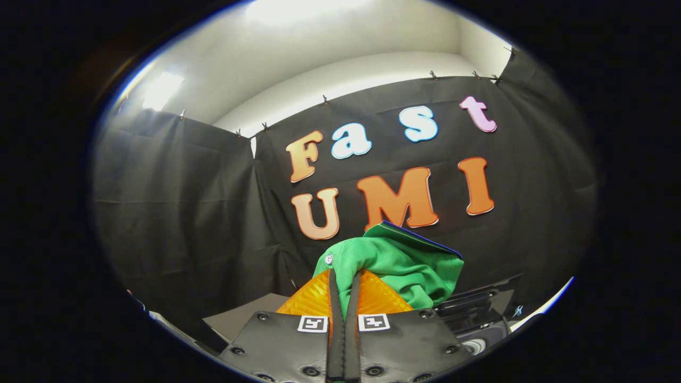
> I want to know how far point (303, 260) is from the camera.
Somewhere near 110.4 centimetres.
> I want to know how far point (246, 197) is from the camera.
Somewhere near 109.2 centimetres.
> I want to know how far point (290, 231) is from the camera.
Somewhere near 115.0 centimetres.
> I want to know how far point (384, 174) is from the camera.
Somewhere near 93.1 centimetres.
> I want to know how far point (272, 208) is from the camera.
Somewhere near 119.7 centimetres.
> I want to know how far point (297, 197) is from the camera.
Somewhere near 112.8 centimetres.
